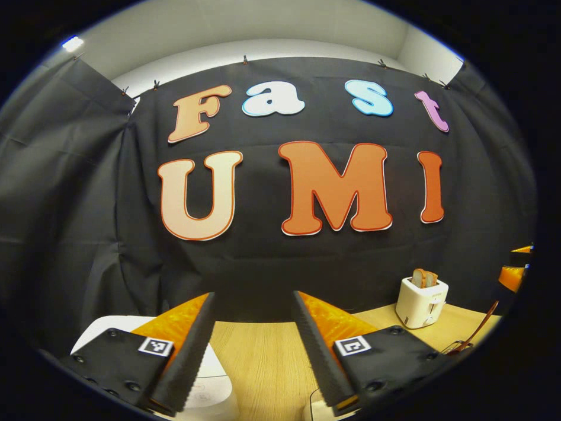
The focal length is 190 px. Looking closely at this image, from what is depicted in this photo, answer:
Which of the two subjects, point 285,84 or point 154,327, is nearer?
point 154,327

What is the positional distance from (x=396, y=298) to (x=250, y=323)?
55.9 centimetres

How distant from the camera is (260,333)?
0.50m

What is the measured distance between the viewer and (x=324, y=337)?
0.264 ft

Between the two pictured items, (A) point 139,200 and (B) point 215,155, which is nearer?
(B) point 215,155

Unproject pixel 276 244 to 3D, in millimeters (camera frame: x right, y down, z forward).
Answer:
(-10, 110, 534)

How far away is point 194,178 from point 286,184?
0.31 meters

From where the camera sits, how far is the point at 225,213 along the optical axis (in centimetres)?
54.0

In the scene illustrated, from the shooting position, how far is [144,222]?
2.116 feet

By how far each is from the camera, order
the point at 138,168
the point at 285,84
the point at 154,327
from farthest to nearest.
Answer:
the point at 138,168 > the point at 285,84 > the point at 154,327

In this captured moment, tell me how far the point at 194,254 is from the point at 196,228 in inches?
3.96

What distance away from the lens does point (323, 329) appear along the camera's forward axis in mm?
90

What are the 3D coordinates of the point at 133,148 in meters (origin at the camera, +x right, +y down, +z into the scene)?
(-0.732, -0.370, 0.704)

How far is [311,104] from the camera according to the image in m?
0.57

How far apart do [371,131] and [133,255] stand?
1.07 m

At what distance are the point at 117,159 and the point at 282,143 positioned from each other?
2.713ft

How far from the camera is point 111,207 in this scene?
58.8 cm

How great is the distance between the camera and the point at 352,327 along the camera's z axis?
3.45 inches

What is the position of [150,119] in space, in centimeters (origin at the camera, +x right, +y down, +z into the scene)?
(-66.2, -55.9, 71.6)

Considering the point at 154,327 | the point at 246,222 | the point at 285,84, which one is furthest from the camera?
the point at 285,84

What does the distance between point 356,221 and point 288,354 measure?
1.568 ft

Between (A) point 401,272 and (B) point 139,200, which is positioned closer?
(A) point 401,272

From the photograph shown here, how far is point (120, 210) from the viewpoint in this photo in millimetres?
614
